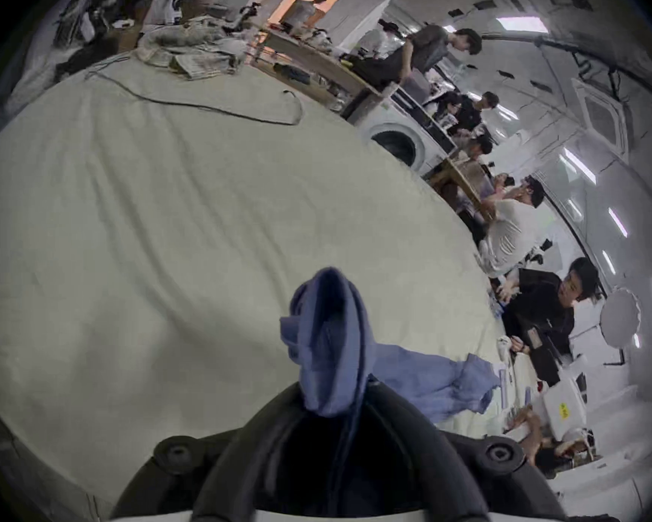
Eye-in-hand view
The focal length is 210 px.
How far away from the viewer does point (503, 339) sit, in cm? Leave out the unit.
64.6
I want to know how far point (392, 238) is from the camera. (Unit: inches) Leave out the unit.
18.2
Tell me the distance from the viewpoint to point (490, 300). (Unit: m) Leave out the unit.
0.837
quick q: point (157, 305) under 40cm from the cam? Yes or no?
yes
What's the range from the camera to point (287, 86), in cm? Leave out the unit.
66.1
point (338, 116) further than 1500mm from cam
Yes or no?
no
